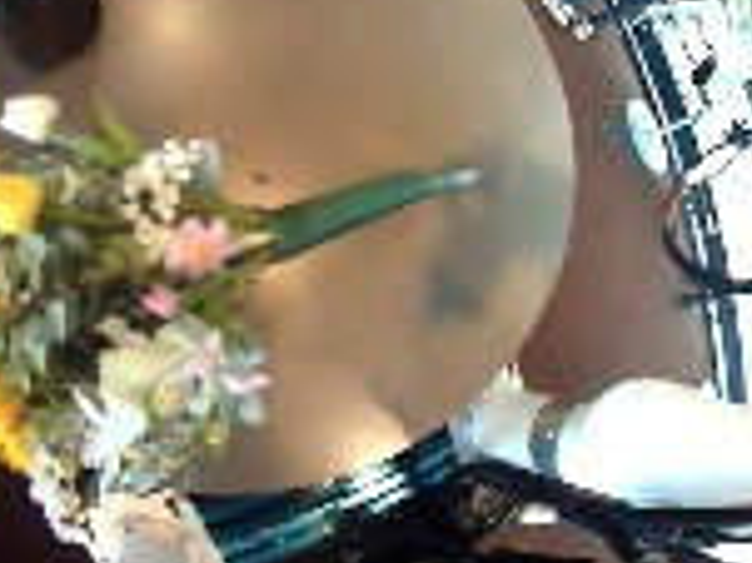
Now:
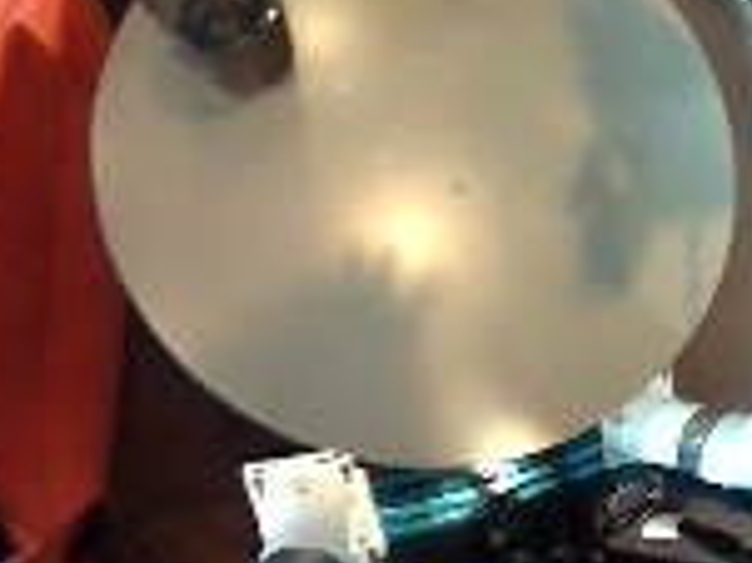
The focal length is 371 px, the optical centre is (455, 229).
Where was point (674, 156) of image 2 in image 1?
[511, 152]
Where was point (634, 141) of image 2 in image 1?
[470, 135]
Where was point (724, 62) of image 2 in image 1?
[575, 73]
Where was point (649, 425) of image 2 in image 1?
[499, 421]
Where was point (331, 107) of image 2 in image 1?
[140, 87]
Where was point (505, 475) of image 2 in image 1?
[353, 490]
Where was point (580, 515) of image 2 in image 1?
[442, 520]
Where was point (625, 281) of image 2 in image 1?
[458, 277]
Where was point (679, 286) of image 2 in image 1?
[517, 280]
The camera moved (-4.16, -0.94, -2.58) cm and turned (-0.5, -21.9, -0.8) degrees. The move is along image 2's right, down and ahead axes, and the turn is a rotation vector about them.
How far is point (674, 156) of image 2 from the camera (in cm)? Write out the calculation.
In image 1: (511, 152)
Lens distortion: too large to triangulate
Estimated depth ≈ 48.7 cm
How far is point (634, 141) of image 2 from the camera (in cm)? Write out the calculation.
In image 1: (470, 135)
Lens distortion: too large to triangulate
Estimated depth ≈ 47.0 cm
